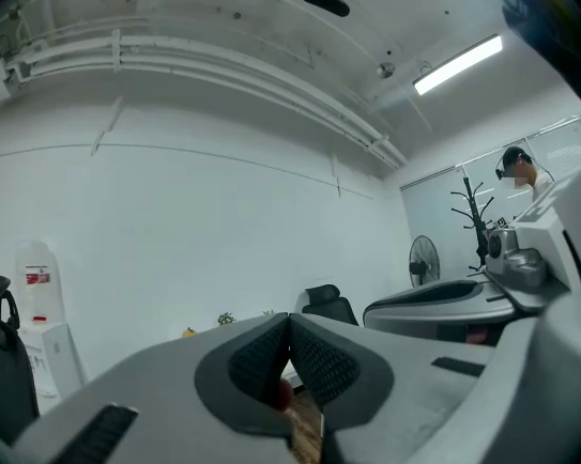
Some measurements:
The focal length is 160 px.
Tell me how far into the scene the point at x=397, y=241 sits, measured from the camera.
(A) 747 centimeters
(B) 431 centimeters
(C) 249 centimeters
C
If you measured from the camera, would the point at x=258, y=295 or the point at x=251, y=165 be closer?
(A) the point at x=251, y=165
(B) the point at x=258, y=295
B
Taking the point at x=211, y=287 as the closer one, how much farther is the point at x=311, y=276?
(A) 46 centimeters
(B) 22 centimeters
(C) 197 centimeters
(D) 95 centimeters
A
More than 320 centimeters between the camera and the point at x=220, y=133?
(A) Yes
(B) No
B
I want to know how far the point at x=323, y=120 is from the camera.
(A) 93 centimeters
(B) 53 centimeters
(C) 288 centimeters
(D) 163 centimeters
D
